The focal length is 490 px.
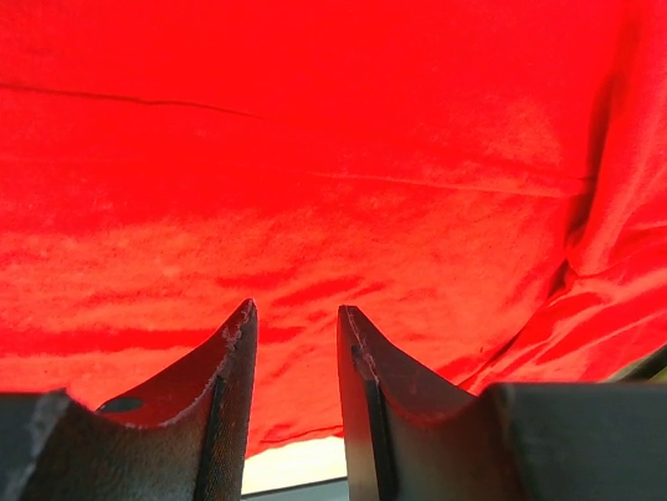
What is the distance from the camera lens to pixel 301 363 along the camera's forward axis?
26.6 centimetres

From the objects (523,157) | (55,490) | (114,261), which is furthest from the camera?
(523,157)

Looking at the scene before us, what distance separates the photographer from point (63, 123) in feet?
0.42

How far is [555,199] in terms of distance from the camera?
0.844 feet

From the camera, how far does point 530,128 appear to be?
21.2 centimetres

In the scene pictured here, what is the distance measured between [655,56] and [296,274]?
17.9 centimetres

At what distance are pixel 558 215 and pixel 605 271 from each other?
0.09m

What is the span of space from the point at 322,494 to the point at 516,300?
0.25 meters

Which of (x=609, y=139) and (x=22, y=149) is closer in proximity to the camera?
(x=22, y=149)

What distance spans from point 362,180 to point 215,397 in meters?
0.13

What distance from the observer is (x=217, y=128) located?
15.0cm

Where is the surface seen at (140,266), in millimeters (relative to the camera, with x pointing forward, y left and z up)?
(176, 71, -6)

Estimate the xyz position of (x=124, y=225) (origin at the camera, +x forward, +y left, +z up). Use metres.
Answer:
(0.161, 0.070, 0.008)

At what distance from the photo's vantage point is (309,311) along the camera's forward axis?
0.24 meters

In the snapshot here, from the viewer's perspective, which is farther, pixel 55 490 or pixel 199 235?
pixel 199 235

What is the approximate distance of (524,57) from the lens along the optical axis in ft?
0.60

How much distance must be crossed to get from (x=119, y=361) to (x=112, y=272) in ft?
0.17

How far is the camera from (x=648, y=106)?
0.23 m

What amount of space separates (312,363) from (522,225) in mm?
135

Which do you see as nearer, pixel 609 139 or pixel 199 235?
pixel 199 235

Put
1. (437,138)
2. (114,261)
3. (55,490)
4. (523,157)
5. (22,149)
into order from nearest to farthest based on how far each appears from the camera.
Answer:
1. (55,490)
2. (22,149)
3. (114,261)
4. (437,138)
5. (523,157)

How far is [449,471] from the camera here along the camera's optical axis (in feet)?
0.16

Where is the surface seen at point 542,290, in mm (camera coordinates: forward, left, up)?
(322, -135, -26)
